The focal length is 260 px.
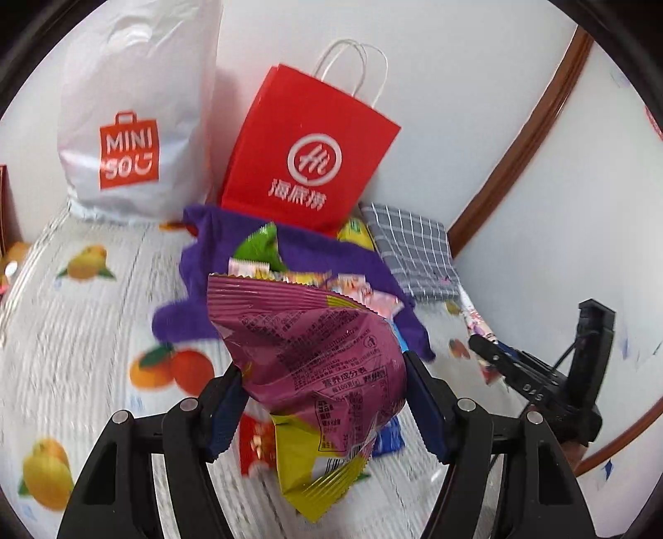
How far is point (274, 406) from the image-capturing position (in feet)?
0.286

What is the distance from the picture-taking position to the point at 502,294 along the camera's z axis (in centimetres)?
63.0

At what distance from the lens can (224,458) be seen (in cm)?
16.0

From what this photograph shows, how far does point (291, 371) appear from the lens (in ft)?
0.295

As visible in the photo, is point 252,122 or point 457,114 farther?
point 457,114

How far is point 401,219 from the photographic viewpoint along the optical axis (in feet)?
1.947

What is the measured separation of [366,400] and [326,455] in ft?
0.095

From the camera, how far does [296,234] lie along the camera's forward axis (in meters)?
0.423

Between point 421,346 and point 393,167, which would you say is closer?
point 421,346

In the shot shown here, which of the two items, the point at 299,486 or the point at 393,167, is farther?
the point at 393,167

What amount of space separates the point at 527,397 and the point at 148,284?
394 millimetres

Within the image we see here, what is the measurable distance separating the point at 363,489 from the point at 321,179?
417 millimetres

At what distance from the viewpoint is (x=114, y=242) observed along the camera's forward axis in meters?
0.245

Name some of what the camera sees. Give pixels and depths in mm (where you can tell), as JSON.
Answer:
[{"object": "purple towel", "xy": [199, 265], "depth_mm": 253}, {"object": "red paper bag", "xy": [307, 153], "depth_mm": 341}, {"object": "fruit-print bed", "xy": [75, 332]}, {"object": "puffy magenta-and-yellow snack bag", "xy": [315, 357], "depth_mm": 91}, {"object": "white plastic bag", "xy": [136, 117]}]

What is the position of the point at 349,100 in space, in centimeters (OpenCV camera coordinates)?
(3.3, -27.0, 29.3)

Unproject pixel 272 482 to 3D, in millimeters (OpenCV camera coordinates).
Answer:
(-45, 160, 161)

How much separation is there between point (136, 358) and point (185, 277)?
0.327 feet

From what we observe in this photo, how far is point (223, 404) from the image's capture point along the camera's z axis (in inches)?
2.97
